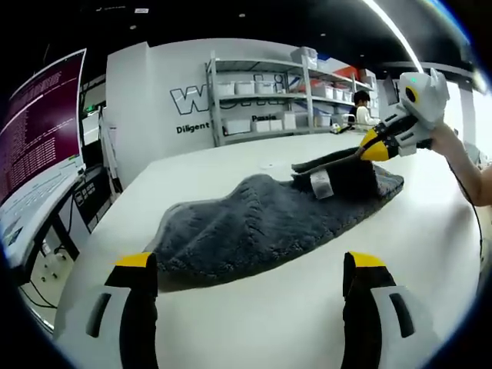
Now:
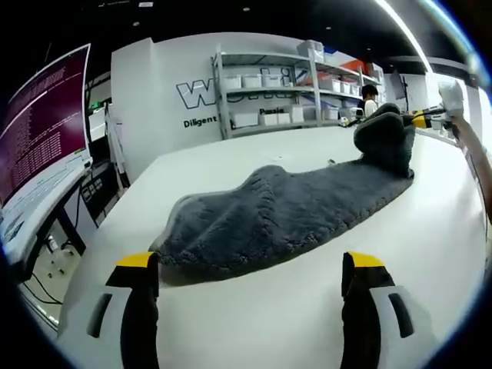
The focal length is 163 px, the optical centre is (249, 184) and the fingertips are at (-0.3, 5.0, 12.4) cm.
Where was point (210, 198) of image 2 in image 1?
[201, 206]
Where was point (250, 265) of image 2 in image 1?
[236, 272]
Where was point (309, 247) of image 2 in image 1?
[294, 255]
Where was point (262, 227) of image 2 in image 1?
[248, 235]
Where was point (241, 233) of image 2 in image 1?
[228, 241]
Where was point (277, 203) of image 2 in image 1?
[265, 212]
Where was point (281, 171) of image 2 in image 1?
[270, 179]
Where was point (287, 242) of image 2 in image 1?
[272, 250]
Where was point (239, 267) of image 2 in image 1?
[226, 274]
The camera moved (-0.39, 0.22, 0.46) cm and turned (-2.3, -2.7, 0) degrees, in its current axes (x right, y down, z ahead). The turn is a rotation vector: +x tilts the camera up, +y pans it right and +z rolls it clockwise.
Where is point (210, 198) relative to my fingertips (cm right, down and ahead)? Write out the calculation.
Match in image 1: (201, 206)
Lens distortion: small
Without the rotation = (201, 206) rotated by (2.3, 2.7, 0) degrees = (209, 199)
Parallax in x = 209 - 210 = -1 px, too small to triangulate
Estimated depth: about 23.5 cm
Right of the camera = (x - centre x) * depth / focal length = (210 - 249) * 23.5 / 163 = -5.6 cm
Down from the camera = (y - centre y) * depth / focal length = (198 - 184) * 23.5 / 163 = 2.0 cm
From the fingertips = (right, down, depth) - fingertips = (-5.6, 2.0, 23.5) - (-0.3, 5.0, 12.4) = (-5.3, -3.0, 11.1) cm
Would closing now pinch that exact spot? no
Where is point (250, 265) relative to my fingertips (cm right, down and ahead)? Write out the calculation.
Match in image 1: (236, 272)
Lens distortion: too large to triangulate
Estimated depth: about 13.8 cm
Right of the camera: about 0.1 cm
Down from the camera: about 7.6 cm
From the fingertips = (right, down, depth) - fingertips = (0.1, 7.6, 13.8) - (-0.3, 5.0, 12.4) = (0.4, 2.6, 1.4) cm
Would closing now pinch that exact spot? no
